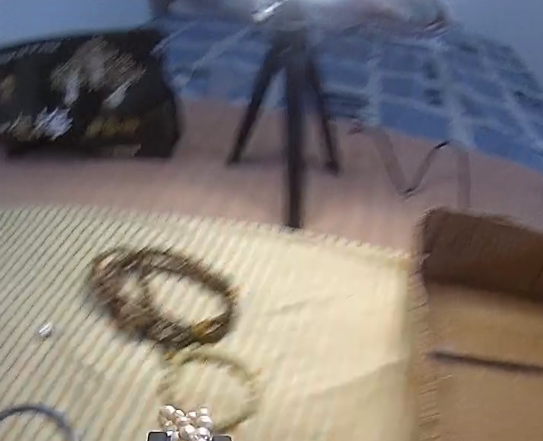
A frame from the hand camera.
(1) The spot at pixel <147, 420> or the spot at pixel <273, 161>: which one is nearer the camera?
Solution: Of the spot at pixel <147, 420> and the spot at pixel <273, 161>, the one in front from the camera's view is the spot at pixel <147, 420>.
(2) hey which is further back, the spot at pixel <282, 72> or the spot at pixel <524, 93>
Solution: Depth comparison of the spot at pixel <282, 72> and the spot at pixel <524, 93>: the farther is the spot at pixel <524, 93>.
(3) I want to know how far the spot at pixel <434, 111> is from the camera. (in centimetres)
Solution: Seen from the camera, the spot at pixel <434, 111> lies at a depth of 71.9 centimetres.
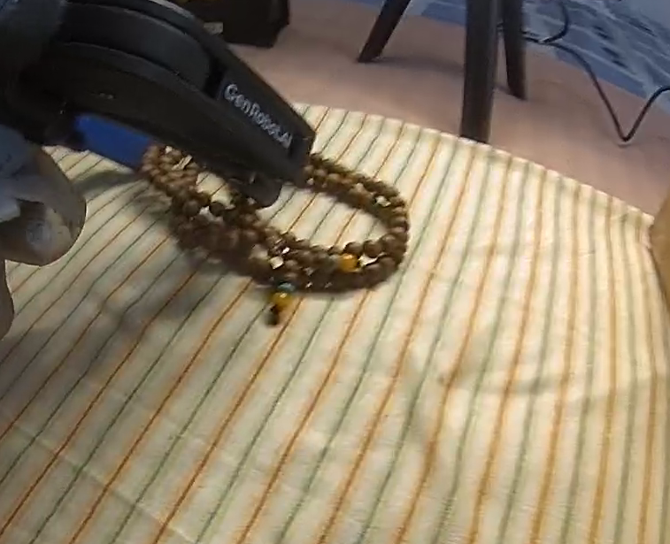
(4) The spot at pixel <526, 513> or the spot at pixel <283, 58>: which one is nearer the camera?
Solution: Of the spot at pixel <526, 513> and the spot at pixel <283, 58>, the one in front from the camera's view is the spot at pixel <526, 513>.
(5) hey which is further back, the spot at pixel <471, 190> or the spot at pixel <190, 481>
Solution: Depth comparison of the spot at pixel <471, 190> and the spot at pixel <190, 481>: the farther is the spot at pixel <471, 190>.
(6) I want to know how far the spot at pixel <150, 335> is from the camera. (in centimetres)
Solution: Seen from the camera, the spot at pixel <150, 335> lies at a depth of 16.2 centimetres.
